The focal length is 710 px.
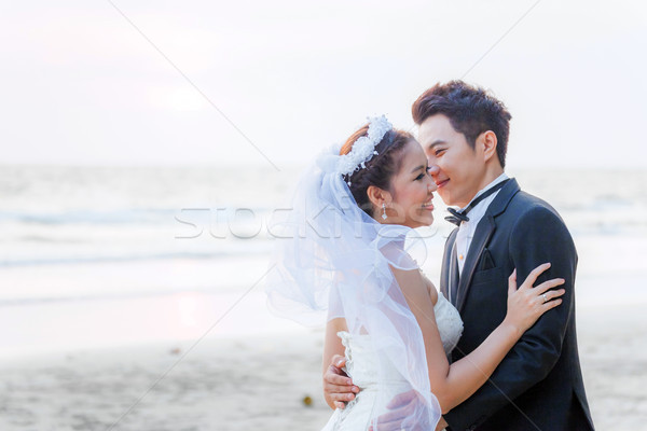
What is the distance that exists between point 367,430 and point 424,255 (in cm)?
75

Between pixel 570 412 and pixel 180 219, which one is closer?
pixel 570 412

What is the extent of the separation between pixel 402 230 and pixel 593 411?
412 cm

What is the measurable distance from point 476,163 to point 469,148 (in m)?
0.07

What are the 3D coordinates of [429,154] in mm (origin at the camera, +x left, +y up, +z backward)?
(-481, 276, -3234)

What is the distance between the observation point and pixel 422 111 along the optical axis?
330 centimetres

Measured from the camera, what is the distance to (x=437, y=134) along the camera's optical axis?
3.21m

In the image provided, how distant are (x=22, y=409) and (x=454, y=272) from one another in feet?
14.5

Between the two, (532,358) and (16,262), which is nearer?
(532,358)

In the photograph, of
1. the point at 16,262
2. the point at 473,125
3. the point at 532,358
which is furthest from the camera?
the point at 16,262

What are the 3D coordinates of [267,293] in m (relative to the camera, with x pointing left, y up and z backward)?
(0.23, -0.32, -2.96)

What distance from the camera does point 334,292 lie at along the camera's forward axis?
9.61 feet

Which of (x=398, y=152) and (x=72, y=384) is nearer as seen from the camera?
(x=398, y=152)

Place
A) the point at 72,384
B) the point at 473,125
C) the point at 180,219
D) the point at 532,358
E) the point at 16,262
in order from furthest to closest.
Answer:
the point at 180,219 → the point at 16,262 → the point at 72,384 → the point at 473,125 → the point at 532,358

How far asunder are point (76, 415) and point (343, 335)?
3796 mm

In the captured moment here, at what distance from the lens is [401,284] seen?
9.12ft

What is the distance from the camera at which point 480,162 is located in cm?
317

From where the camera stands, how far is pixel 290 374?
22.7 feet

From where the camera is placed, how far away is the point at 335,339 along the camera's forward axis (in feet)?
10.5

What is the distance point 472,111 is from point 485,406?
1290 millimetres

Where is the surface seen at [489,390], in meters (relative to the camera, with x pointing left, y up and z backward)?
(-0.62, -0.66, -2.68)

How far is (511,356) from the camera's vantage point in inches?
106

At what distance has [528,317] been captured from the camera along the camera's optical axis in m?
2.65
